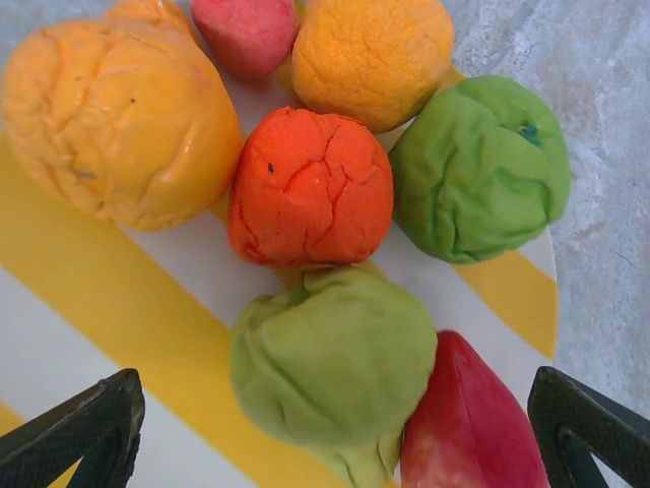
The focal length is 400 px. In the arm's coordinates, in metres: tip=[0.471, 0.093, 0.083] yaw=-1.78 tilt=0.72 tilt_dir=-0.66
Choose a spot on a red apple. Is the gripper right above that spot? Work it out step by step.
Red apple: at (468, 432)
Going straight down, the gripper lands at: (320, 382)
Offset right in the image ≈ 0.054 m
Offset up in the image ≈ -0.020 m
Image right, in the arm's axes = (cos(yaw), sin(yaw)) = (cos(-1.78), sin(-1.78)) = (-0.208, -0.978)
Image up, in the arm's axes = (-sin(yaw), cos(yaw)) = (0.978, -0.208)
Move = offset right × image right + offset up × image up = 0.054 × (-0.208, -0.978) + (-0.020) × (0.978, -0.208) = (-0.031, -0.049) m
Goal = tip + move = (0.471, 0.093) + (-0.031, -0.049) = (0.440, 0.044) m
Length of the move = √((-0.031)² + (-0.049)²) = 0.058 m
Lined up (within 0.02 m)? 0.058 ≥ 0.02, so no
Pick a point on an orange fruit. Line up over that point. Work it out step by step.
Orange fruit: at (371, 60)
Going straight down, the gripper lands at: (320, 382)
Offset right in the image ≈ 0.019 m
Offset up in the image ≈ 0.103 m
Image right, in the arm's axes = (cos(yaw), sin(yaw)) = (cos(-1.78), sin(-1.78)) = (-0.208, -0.978)
Image up, in the arm's axes = (-sin(yaw), cos(yaw)) = (0.978, -0.208)
Move = offset right × image right + offset up × image up = 0.019 × (-0.208, -0.978) + 0.103 × (0.978, -0.208) = (0.097, -0.040) m
Goal = tip + move = (0.471, 0.093) + (0.097, -0.040) = (0.568, 0.053) m
Length of the move = √(0.097² + (-0.040)²) = 0.105 m
Lined up already (within 0.02 m)? 0.105 ≥ 0.02, so no
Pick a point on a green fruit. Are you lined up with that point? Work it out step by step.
Green fruit: at (481, 170)
Going straight down, the gripper lands at: (320, 382)
Offset right in the image ≈ 0.056 m
Offset up in the image ≈ 0.066 m
Image right, in the arm's axes = (cos(yaw), sin(yaw)) = (cos(-1.78), sin(-1.78)) = (-0.208, -0.978)
Image up, in the arm's axes = (-sin(yaw), cos(yaw)) = (0.978, -0.208)
Move = offset right × image right + offset up × image up = 0.056 × (-0.208, -0.978) + 0.066 × (0.978, -0.208) = (0.053, -0.068) m
Goal = tip + move = (0.471, 0.093) + (0.053, -0.068) = (0.524, 0.025) m
Length of the move = √(0.053² + (-0.068)²) = 0.086 m
Lined up (within 0.02 m)? 0.086 ≥ 0.02, so no
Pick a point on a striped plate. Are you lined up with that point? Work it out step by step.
Striped plate: at (100, 299)
Going straight down, the gripper lands at: (320, 382)
Offset right in the image ≈ -0.065 m
Offset up in the image ≈ 0.023 m
Image right, in the arm's axes = (cos(yaw), sin(yaw)) = (cos(-1.78), sin(-1.78)) = (-0.208, -0.978)
Image up, in the arm's axes = (-sin(yaw), cos(yaw)) = (0.978, -0.208)
Move = offset right × image right + offset up × image up = -0.065 × (-0.208, -0.978) + 0.023 × (0.978, -0.208) = (0.036, 0.059) m
Goal = tip + move = (0.471, 0.093) + (0.036, 0.059) = (0.507, 0.152) m
Length of the move = √(0.036² + 0.059²) = 0.069 m
Lined up (within 0.02 m)? 0.069 ≥ 0.02, so no
